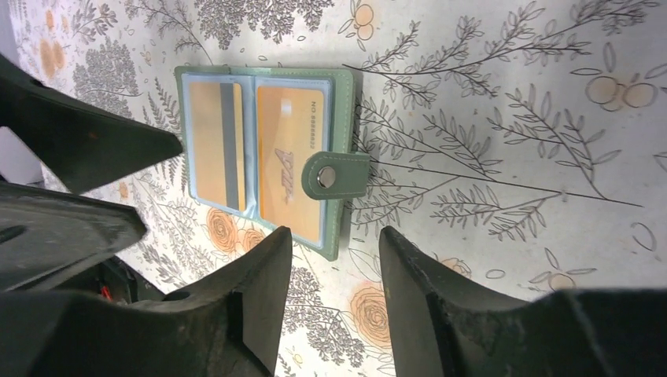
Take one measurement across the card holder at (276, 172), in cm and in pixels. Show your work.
True span ≈ 9.8 cm
Edges: (269, 227), (273, 68)
Apparent span = √((273 − 269)² + (227 − 68)²) = 159 px
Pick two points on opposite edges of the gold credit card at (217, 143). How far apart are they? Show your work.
True span ≈ 8.4 cm
Edges: (214, 82), (220, 203)
Apparent span = √((220 − 214)² + (203 − 82)²) = 121 px
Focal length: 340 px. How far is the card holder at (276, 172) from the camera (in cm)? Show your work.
Depth = focal length × true span / apparent span = 340 × 9.8 / 159 = 21.0 cm
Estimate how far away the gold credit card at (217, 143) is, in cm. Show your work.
Depth = focal length × true span / apparent span = 340 × 8.4 / 121 = 23.6 cm
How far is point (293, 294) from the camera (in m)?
0.240
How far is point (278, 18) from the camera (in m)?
0.195
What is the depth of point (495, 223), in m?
0.149
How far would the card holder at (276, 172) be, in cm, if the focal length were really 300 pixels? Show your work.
Depth = focal length × true span / apparent span = 300 × 9.8 / 159 = 18.5 cm
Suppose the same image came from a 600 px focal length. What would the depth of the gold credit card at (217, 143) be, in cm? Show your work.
Depth = focal length × true span / apparent span = 600 × 8.4 / 121 = 41.7 cm
